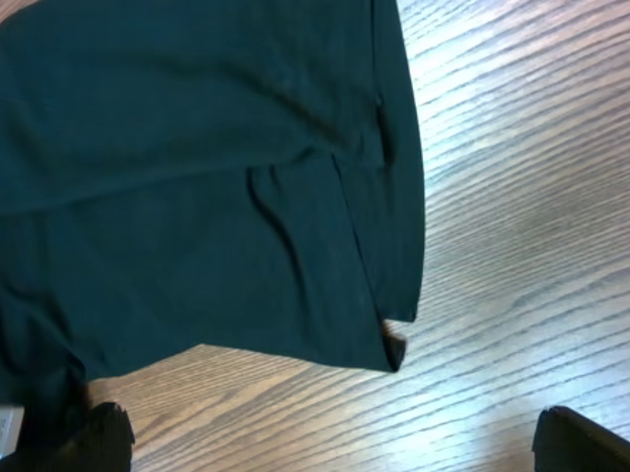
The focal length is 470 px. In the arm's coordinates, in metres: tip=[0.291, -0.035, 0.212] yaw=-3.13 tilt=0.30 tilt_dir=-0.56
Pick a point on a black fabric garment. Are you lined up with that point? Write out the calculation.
Black fabric garment: at (148, 178)
Where the gripper would land: (421, 225)
Offset right in the image ≈ -0.199 m
Offset up in the image ≈ 0.024 m
Image right, in the arm's axes = (cos(yaw), sin(yaw)) = (cos(-3.13), sin(-3.13)) = (-1.000, -0.012)
Image up, in the arm's axes = (-sin(yaw), cos(yaw)) = (0.012, -1.000)
Move = offset right · image right + offset up · image up = -0.199 · (-1.000, -0.012) + 0.024 · (0.012, -1.000) = (0.199, -0.022) m
Target = tip + move = (0.291, -0.035) + (0.199, -0.022) = (0.490, -0.057) m
Distance to move = √(0.199² + (-0.022)²) = 0.200 m
Lined up (within 0.02 m)? 0.200 ≥ 0.02, so no
